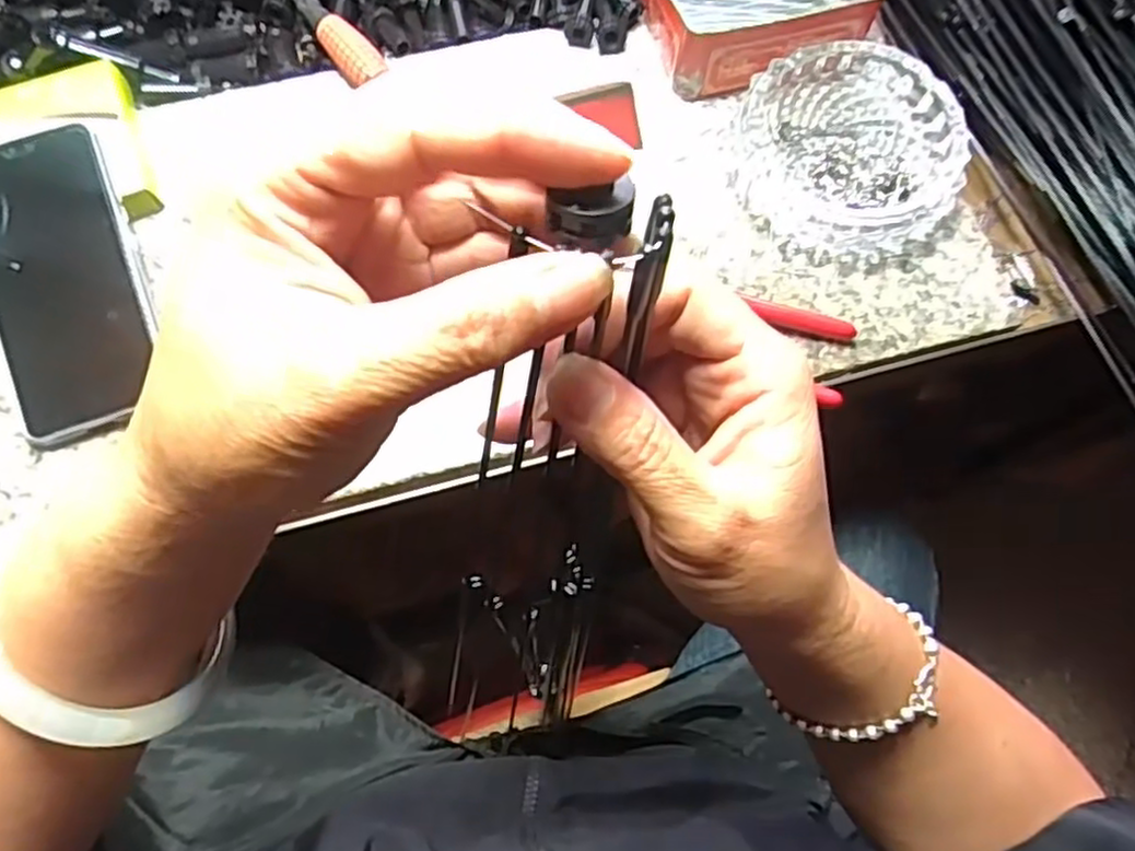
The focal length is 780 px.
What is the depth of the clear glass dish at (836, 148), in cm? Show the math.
Edges: (732, 150), (970, 150)
True span ≈ 13.0 cm
Span in pixels = 970 − 732 = 238 px
Depth = focal length × true span ÷ span in pixels = 780 × 13.0 ÷ 238 = 42.6 cm
